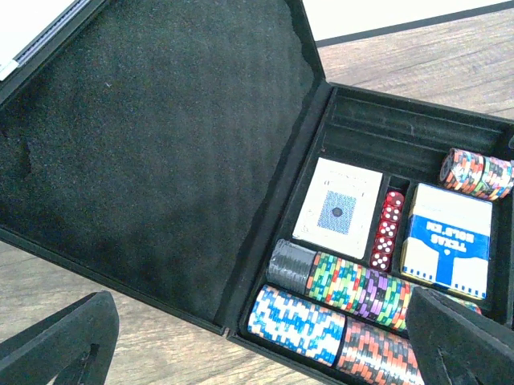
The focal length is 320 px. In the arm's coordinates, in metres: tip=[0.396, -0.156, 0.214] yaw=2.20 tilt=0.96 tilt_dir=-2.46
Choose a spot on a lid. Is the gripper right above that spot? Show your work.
Lid: at (143, 143)
Spot straight below the gripper: (278, 349)
Offset right in the picture: about -0.069 m
Offset up in the picture: about 0.096 m
Picture right, in the arm's axes = (cos(yaw), sin(yaw)) = (cos(2.20), sin(2.20)) = (-0.589, 0.808)
Picture up, in the arm's axes = (-sin(yaw), cos(yaw)) = (-0.808, -0.589)
Move = offset right * picture right + offset up * picture up = -0.069 * (-0.589, 0.808) + 0.096 * (-0.808, -0.589) = (-0.037, -0.112) m
Goal = tip + move = (0.396, -0.156) + (-0.037, -0.112) = (0.359, -0.268) m
Length of the move = sqrt((-0.037)^2 + (-0.112)^2) = 0.118 m
Lined up (within 0.02 m)? 0.118 >= 0.02, so no
